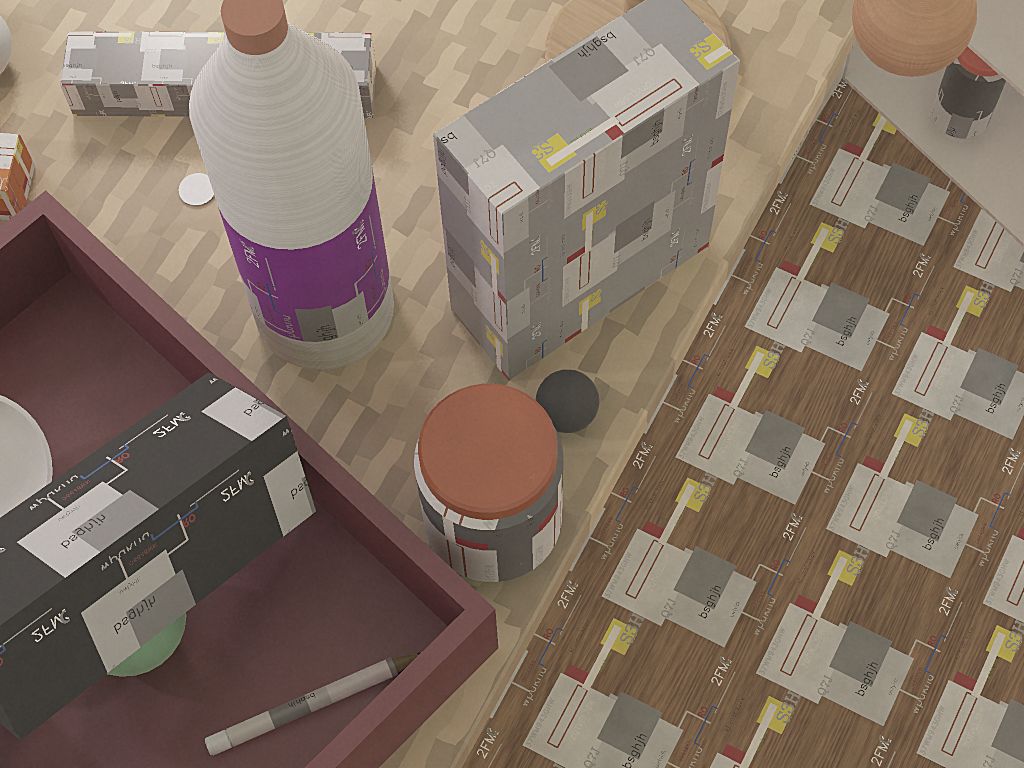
Q: How far does the pen at x=307, y=704 sit from the jar at x=490, y=482?
A: 174 mm
Q: In this picture, how far from the camera is the jar at x=490, y=482?
A: 969 mm
Q: Distance from camera to the box at x=584, y=180: does it exceed 2300 mm? Return a boolean.
A: false
Q: Camera distance of the bottle at x=294, y=186?
A: 926 mm
Q: depth from camera for the pen at x=307, y=704
A: 1024 mm
